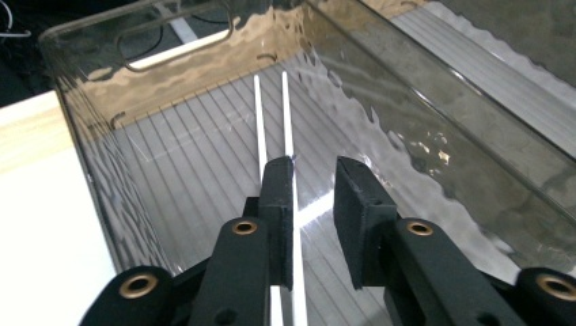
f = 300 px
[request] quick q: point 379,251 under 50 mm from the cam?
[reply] nope
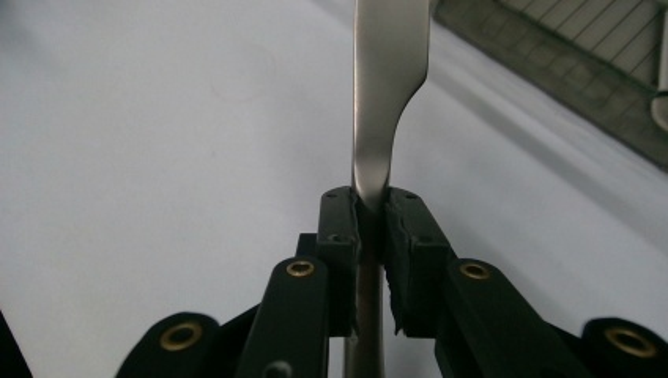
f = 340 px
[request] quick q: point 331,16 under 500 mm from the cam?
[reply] yep
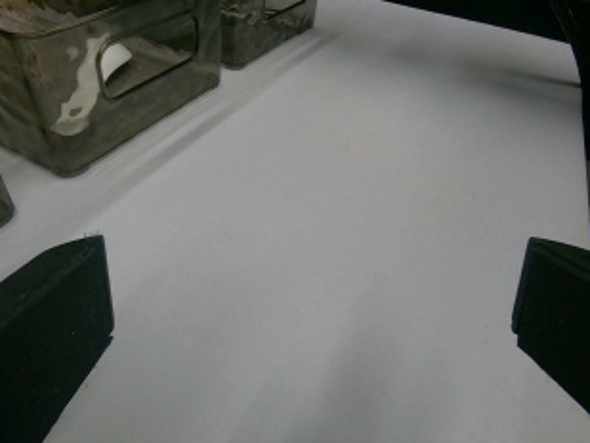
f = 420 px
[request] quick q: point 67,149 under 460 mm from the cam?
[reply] yep
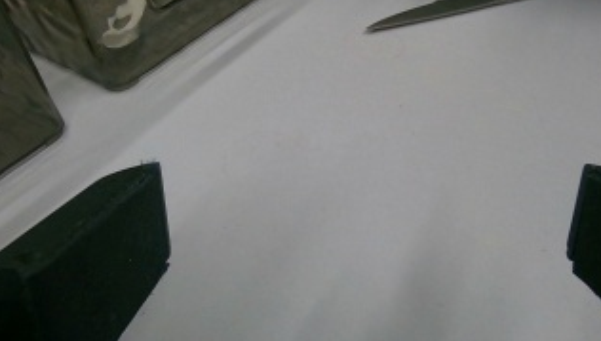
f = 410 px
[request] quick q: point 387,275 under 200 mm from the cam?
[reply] yep
